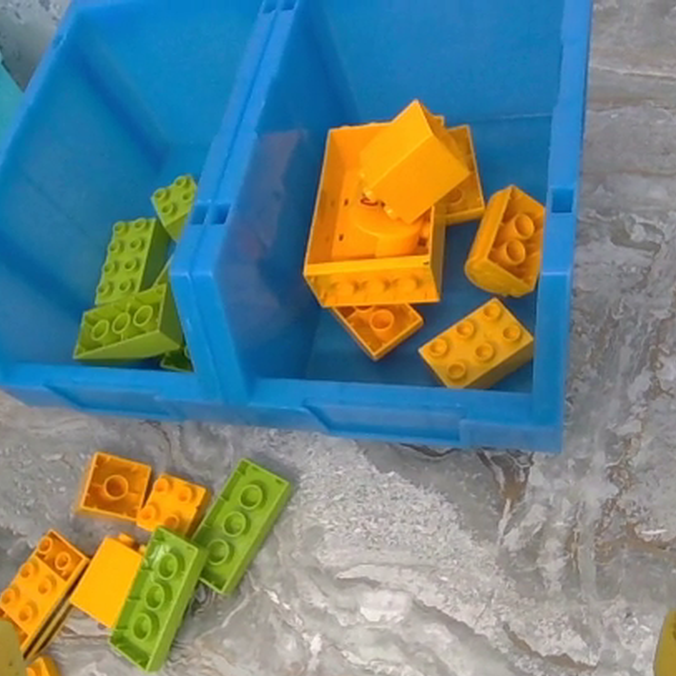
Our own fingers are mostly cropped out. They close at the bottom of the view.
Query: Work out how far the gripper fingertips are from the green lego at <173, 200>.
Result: 39 cm
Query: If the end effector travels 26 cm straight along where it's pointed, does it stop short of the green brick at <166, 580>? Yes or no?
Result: no
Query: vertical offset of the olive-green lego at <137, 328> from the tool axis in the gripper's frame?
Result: down by 5 cm
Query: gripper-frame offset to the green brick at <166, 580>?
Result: left by 8 cm, then down by 15 cm, then forward by 19 cm
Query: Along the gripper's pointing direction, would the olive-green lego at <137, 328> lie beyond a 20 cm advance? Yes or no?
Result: yes
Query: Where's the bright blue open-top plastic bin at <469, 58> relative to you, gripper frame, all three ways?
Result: right by 8 cm, then up by 9 cm, then forward by 34 cm
